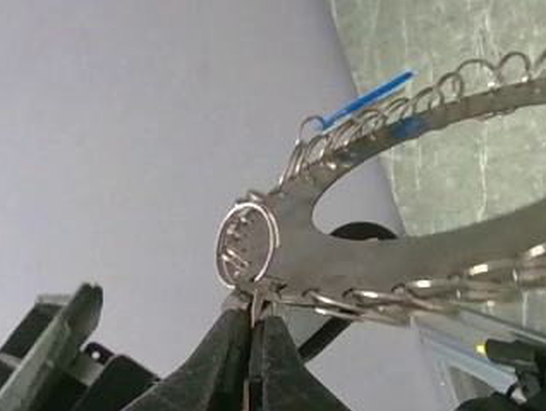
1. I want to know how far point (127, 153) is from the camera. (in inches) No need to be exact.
About 28 inches from the camera.
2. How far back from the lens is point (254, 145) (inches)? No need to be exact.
It's 30 inches away.
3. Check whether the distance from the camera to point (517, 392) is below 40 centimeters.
no
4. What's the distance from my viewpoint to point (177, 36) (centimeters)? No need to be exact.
73 centimeters or so.
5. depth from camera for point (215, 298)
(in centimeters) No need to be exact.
Looks like 76 centimeters.
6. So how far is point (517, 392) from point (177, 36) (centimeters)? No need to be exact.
Close to 52 centimeters.
